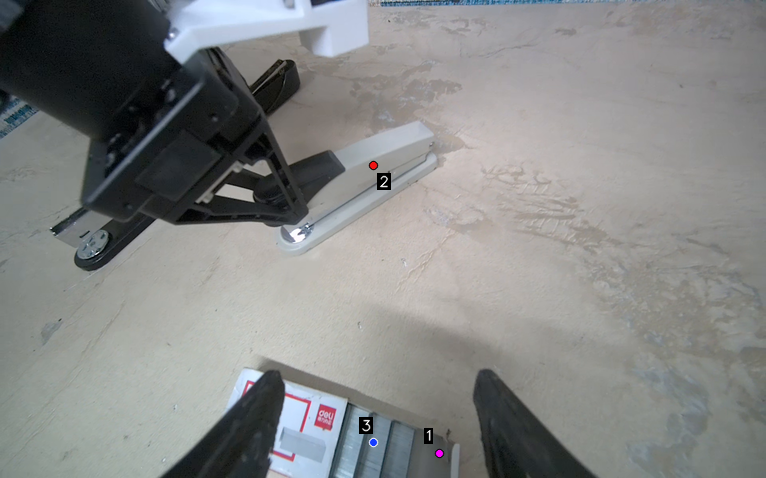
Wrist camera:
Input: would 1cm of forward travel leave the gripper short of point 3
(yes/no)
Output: Yes.
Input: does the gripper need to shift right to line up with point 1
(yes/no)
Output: Yes.
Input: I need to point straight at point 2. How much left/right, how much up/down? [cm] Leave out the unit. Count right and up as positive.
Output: (-0.1, +4.0)
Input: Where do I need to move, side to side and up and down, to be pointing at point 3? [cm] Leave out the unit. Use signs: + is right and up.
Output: (-0.1, -7.0)
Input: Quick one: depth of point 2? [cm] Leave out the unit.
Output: 20.6
